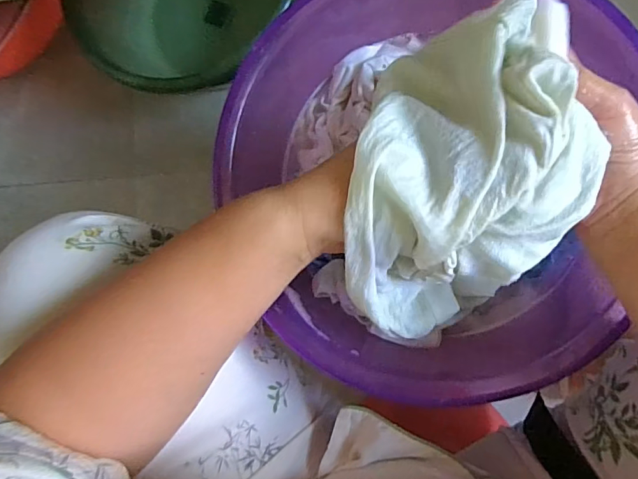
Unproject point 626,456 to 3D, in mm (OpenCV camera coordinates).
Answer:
(216, 151, 313)

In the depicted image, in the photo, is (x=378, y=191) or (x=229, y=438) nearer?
(x=378, y=191)

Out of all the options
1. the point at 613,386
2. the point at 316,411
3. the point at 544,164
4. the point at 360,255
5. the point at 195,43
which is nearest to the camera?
the point at 544,164

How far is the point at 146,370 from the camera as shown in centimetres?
26.6

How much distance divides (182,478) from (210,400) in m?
0.05

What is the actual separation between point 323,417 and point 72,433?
0.23 metres

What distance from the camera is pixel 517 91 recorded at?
21.1 cm

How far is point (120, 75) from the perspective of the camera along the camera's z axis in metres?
0.78

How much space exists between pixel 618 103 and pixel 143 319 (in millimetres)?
287

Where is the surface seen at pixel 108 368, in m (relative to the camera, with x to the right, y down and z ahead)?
(-0.114, 0.069, 0.263)

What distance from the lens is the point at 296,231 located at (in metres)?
0.26

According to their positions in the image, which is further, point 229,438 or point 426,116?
point 229,438

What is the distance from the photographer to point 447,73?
0.26 meters

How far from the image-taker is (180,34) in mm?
829

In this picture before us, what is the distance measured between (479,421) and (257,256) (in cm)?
43.6

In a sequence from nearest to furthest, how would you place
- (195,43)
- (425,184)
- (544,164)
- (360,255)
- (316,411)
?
1. (544,164)
2. (425,184)
3. (360,255)
4. (316,411)
5. (195,43)

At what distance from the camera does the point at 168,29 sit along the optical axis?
2.687ft

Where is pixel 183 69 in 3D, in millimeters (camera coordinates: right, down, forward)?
(-253, -324, 851)

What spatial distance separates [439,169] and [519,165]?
40mm

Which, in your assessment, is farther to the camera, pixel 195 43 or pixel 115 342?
pixel 195 43

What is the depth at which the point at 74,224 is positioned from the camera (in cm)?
35.2

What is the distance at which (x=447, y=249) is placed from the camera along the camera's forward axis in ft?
0.76

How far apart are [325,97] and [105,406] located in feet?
1.04
